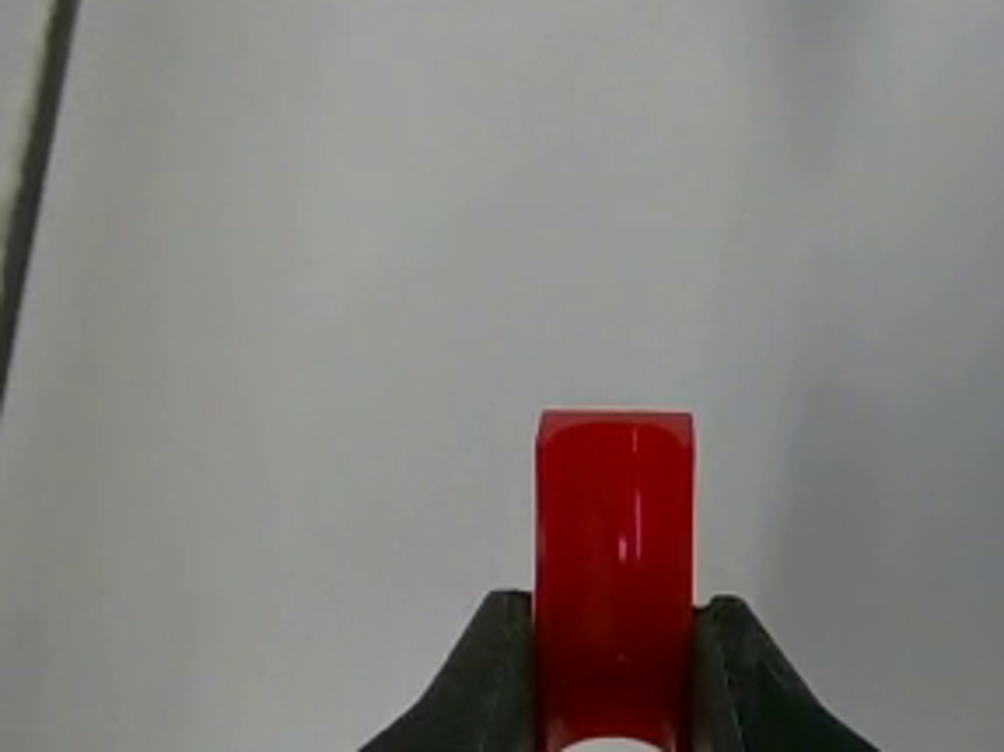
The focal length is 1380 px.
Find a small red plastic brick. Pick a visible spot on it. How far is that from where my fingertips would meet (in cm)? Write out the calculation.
Where the fingertips would meet: at (615, 641), depth ≈ 14.9 cm
Small red plastic brick: at (610, 606), depth ≈ 13.7 cm
Ahead = object depth − fingertip depth = 13.7 − 14.9 = -1.2 cm
Right of the fingertips ≈ 0.0 cm
Down from the fingertips ≈ -0.5 cm
Total distance = √(ahead² + right² + down²) = √((-1.2)² + 0.0² + (-0.5)²) = 1.3 cm
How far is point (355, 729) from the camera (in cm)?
34.4
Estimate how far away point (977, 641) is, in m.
0.303
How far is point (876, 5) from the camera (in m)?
0.335
